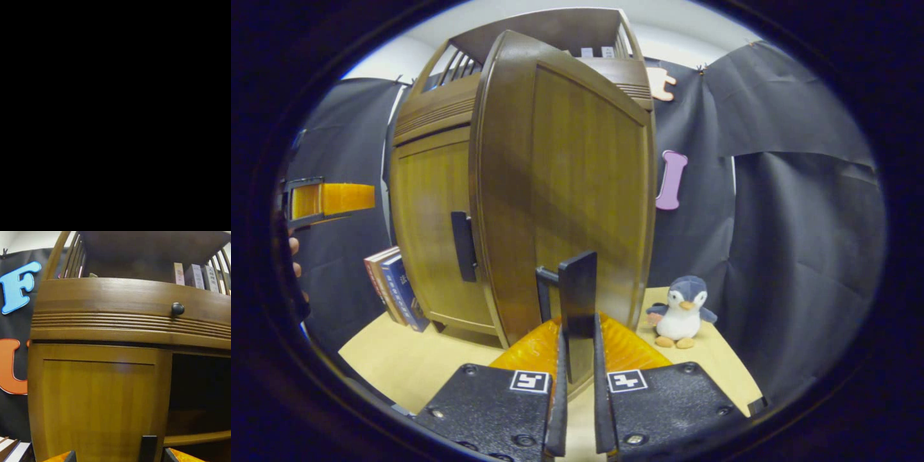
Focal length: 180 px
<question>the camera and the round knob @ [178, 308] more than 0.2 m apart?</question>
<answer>Yep</answer>
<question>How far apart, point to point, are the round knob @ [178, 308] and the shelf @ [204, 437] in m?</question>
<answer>0.307</answer>
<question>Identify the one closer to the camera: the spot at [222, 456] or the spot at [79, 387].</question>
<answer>spot at [79, 387]</answer>
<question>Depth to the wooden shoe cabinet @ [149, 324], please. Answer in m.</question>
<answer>0.312</answer>
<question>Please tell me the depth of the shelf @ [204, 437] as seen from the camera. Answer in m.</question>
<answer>0.294</answer>
